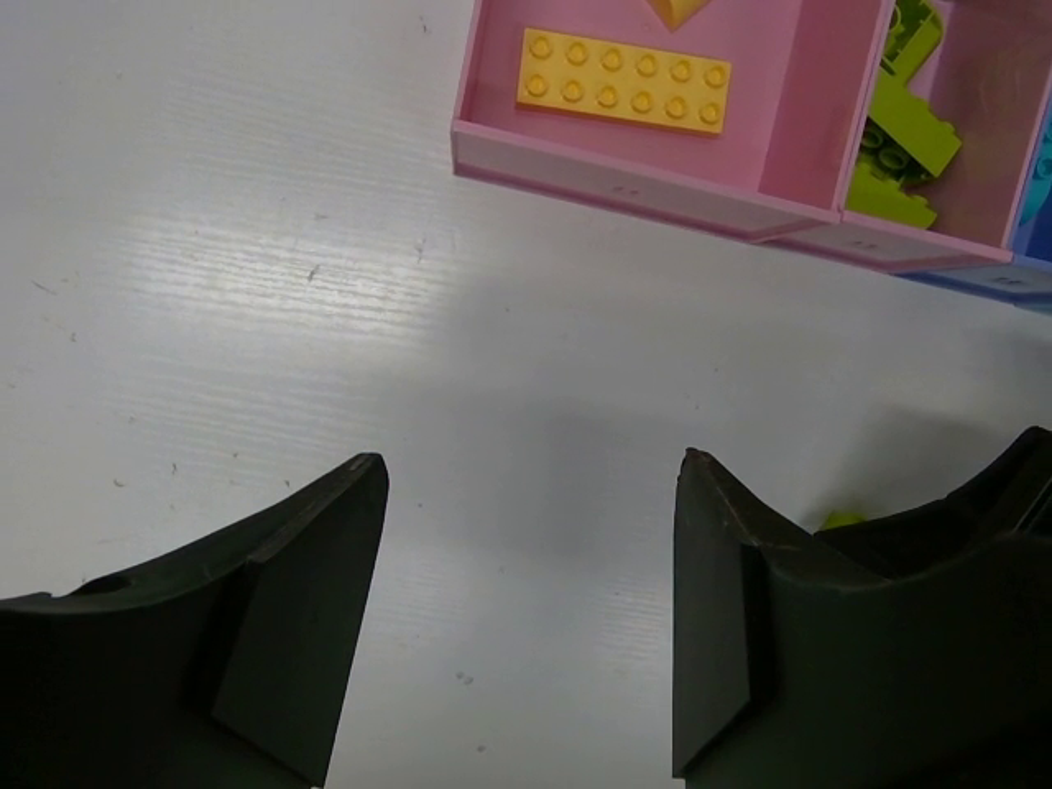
The vector from the yellow plate at column 625, row 81 to the wide pink bin at column 625, row 168 has a length of 8 cm.
The real-world length of the yellow plate at column 625, row 81 comes to approximately 10 cm.
The true width of the yellow plate at column 625, row 81 is 3 cm.
Along the camera's viewing axis, the yellow plate at column 625, row 81 is 29 cm out.
The wide pink bin at column 625, row 168 has a depth from the camera of 23 cm.
